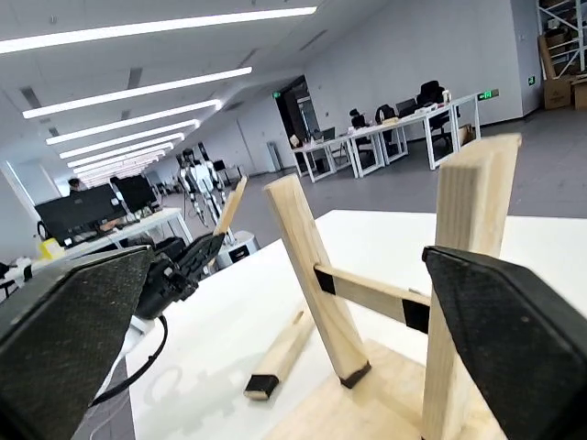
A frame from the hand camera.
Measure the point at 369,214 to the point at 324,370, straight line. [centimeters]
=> Around 53.4 centimeters.
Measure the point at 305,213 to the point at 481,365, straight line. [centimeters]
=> Around 20.7 centimeters.
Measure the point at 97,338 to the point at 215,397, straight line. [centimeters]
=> Around 34.7 centimeters.
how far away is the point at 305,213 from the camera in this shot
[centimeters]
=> Around 26.6 centimeters.
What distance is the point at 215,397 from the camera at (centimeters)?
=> Around 36.3 centimeters.
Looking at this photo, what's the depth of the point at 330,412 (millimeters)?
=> Around 280 millimeters.
